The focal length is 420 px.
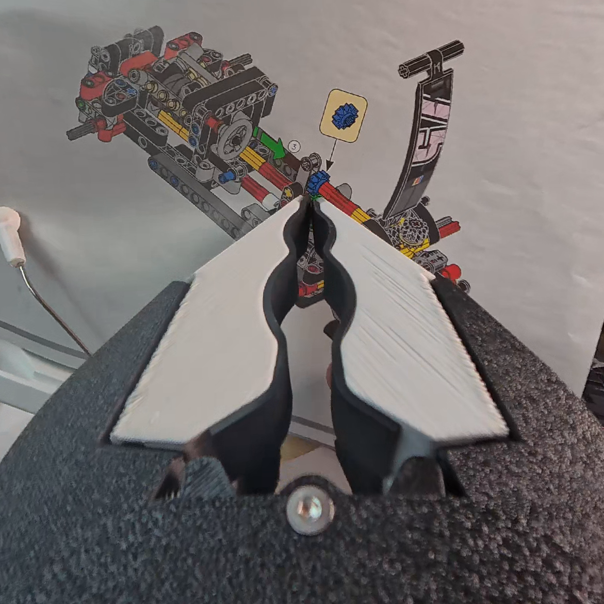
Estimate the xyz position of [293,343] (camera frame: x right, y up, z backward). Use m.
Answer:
(-0.003, -0.013, -0.156)

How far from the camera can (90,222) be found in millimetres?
153

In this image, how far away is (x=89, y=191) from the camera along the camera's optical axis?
0.494 feet

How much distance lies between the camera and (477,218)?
0.464 ft

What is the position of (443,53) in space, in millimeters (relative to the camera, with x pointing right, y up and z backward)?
(50, 88, -133)

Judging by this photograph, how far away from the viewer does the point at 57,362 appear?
162 millimetres

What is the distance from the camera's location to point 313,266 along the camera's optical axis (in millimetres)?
151

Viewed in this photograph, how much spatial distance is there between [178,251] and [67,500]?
103mm

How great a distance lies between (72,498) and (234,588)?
0.03 metres

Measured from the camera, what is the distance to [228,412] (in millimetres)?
71

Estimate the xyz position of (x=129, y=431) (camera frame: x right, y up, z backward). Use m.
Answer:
(-0.027, -0.019, -0.069)

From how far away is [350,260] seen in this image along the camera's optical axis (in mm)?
102

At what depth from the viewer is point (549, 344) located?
0.468ft

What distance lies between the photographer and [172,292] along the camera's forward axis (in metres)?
0.09
